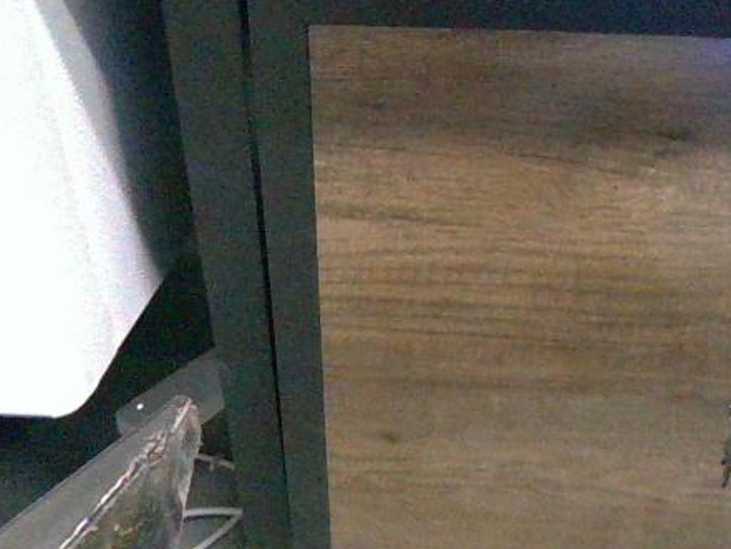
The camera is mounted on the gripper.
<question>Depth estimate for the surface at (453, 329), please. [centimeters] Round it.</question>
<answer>39 centimeters</answer>
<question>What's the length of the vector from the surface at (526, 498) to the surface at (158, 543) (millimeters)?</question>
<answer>427 millimeters</answer>
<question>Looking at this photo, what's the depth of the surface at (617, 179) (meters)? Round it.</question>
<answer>0.34 meters</answer>
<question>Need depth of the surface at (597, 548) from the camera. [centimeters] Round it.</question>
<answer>49 centimeters</answer>
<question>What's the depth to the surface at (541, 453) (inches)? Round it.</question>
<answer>18 inches</answer>
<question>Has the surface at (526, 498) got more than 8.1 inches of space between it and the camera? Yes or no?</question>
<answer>yes</answer>
